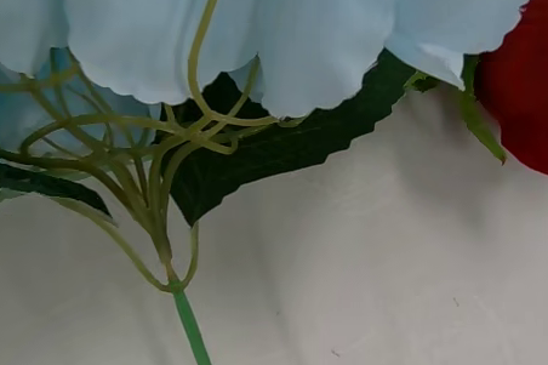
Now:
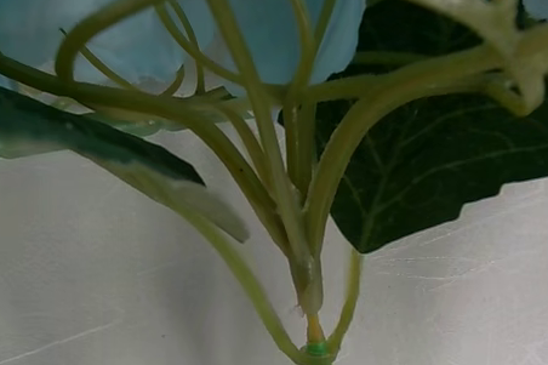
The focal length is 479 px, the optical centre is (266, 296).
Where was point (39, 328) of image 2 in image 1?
[39, 303]
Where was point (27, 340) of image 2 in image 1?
[32, 311]
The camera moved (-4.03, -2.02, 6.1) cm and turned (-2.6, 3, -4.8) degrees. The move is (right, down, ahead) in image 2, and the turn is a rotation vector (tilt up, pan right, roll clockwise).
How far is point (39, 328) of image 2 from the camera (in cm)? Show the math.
Same point in image 1: (39, 303)
Lens distortion: small
With the camera's turn undone = (39, 303) rotated by (2.6, -3, 4.8) degrees = (8, 261)
Parallax in y = 261 − 328 = -67 px
Pixels from centre = 261 − 296 = -35 px
Depth = (focal length × move down − pixels from centre × move ahead) / parallax = (479 × (-2.02) − (-35) × 6.1) / (-67) = (-967.58 − (-213.5)) / (-67) = -754.08 / (-67) = 11.3 cm
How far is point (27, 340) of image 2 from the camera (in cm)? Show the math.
Same point in image 1: (32, 311)
Lens distortion: small
With the camera's turn undone = (32, 311) rotated by (2.6, -3, 4.8) degrees = (0, 268)
Parallax in y = 268 − 340 = -72 px
Pixels from centre = 268 − 296 = -28 px
Depth = (focal length × move down − pixels from centre × move ahead) / parallax = (479 × (-2.02) − (-28) × 6.1) / (-72) = (-967.58 − (-170.8)) / (-72) = -796.78 / (-72) = 11.1 cm
